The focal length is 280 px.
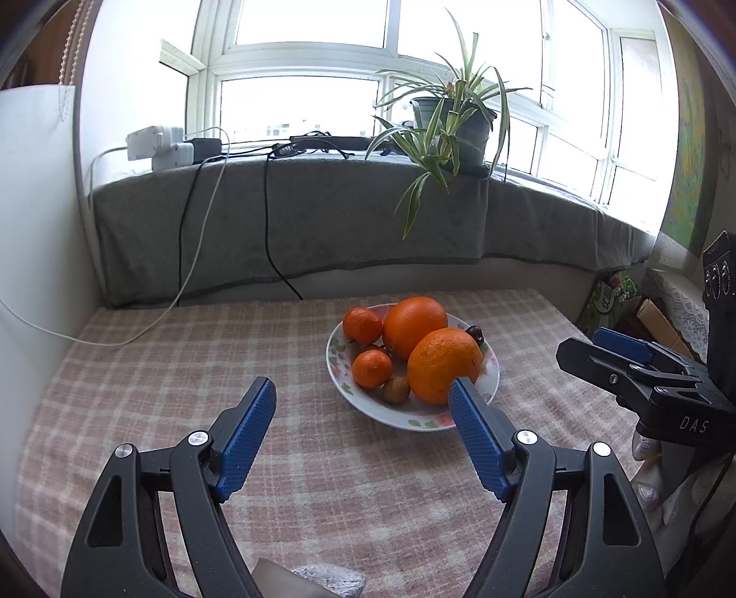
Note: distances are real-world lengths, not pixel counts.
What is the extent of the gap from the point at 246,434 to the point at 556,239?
64.6 cm

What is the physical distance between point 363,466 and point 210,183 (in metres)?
0.38

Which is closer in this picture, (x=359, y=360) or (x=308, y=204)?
(x=359, y=360)

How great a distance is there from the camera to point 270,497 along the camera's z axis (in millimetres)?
171

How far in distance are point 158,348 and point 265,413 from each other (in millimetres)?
285

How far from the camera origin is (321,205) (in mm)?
375

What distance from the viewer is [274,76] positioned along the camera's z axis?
778 mm

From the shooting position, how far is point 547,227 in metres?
0.48

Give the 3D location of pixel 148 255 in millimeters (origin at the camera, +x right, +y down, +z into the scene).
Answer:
(-331, -77, 341)

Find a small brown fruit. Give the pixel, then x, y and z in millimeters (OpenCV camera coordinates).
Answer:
(395, 390), at (29, 77, 248)

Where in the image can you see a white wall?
(37, 229)

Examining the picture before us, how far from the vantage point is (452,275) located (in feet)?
1.56

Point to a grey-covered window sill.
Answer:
(322,221)

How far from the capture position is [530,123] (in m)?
1.06

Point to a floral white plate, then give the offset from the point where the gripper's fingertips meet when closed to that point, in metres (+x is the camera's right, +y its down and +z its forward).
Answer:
(491, 368), offset (0.134, 0.030, 0.138)

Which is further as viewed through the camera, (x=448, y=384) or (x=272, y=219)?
(x=272, y=219)

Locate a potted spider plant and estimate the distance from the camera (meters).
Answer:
(453,124), 0.248 meters

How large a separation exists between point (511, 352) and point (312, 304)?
0.28 m

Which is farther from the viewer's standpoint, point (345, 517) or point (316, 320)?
point (316, 320)

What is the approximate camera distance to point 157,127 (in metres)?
0.26

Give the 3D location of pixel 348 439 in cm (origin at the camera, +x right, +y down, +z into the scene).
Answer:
(-1.3, 11.6, 22.7)

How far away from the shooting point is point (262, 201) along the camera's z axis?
0.35 meters
